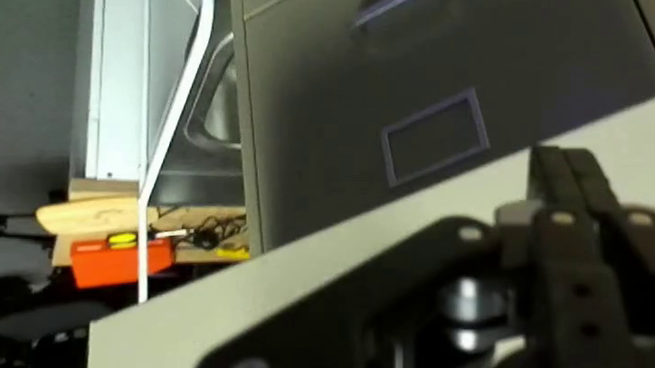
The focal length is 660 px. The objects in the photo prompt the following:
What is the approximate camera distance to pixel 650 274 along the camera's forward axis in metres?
0.103

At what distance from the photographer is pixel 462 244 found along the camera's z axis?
0.378ft

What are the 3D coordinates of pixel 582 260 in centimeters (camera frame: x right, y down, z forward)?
(4.1, 1.3, 10.5)

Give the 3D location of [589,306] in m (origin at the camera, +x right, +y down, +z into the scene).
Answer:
(0.037, 0.017, 0.090)

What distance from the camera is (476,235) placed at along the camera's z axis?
118 mm

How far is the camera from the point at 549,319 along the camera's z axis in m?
0.089

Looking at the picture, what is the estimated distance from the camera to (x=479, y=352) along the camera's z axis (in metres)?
0.123

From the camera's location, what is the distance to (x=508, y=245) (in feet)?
0.405

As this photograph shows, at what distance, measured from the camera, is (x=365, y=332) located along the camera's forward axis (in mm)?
96

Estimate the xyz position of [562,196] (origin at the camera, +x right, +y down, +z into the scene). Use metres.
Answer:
(0.049, 0.003, 0.133)

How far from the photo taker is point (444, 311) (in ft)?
0.389

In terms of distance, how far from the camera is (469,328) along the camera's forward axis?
12.3 cm
